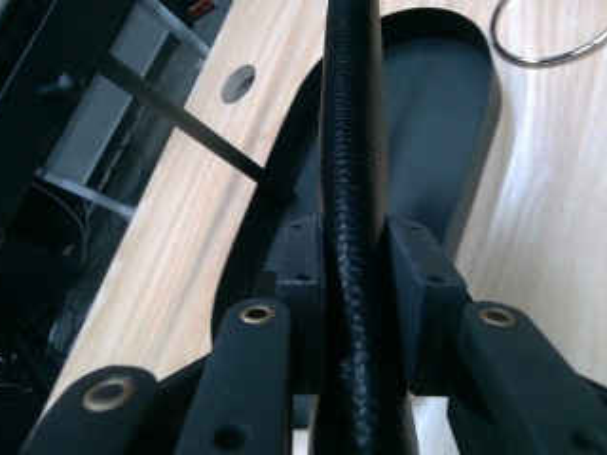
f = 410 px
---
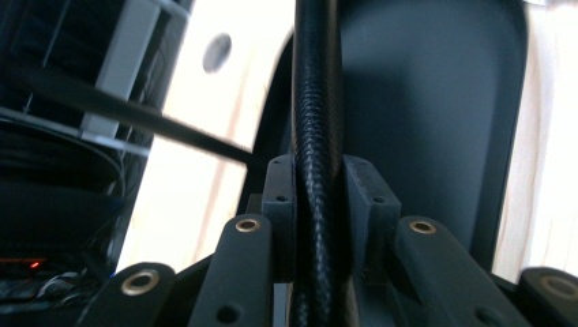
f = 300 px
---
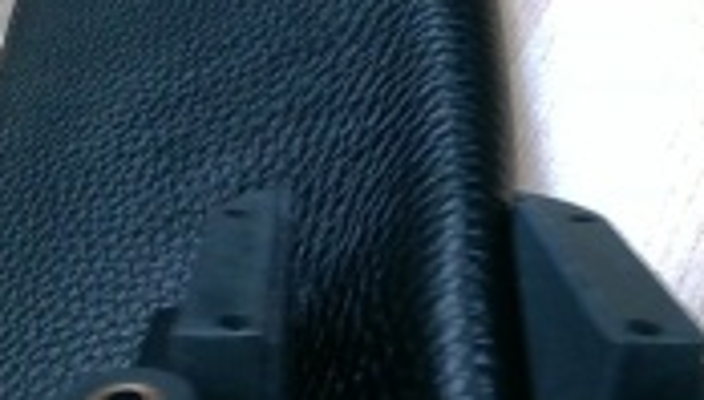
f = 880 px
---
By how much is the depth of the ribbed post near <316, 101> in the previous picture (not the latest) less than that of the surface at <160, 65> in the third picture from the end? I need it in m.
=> 1.53 meters
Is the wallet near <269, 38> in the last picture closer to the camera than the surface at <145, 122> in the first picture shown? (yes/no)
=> yes
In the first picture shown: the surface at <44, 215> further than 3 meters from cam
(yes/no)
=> no
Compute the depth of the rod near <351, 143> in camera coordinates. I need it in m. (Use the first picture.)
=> 0.12 meters
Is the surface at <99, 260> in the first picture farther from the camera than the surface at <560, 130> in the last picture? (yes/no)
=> yes
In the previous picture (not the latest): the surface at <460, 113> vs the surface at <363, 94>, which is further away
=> the surface at <363, 94>
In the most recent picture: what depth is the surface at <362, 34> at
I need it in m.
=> 0.13 meters
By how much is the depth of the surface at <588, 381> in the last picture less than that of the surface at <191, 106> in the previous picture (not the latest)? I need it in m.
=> 0.27 meters
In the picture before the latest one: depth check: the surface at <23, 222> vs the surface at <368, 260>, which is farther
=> the surface at <23, 222>
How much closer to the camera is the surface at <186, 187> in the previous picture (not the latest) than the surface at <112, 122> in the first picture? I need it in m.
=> 1.18 meters
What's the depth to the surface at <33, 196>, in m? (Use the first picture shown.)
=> 1.49 meters
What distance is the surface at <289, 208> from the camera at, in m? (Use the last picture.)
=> 0.10 meters
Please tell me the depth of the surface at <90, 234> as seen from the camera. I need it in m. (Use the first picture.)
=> 1.65 meters
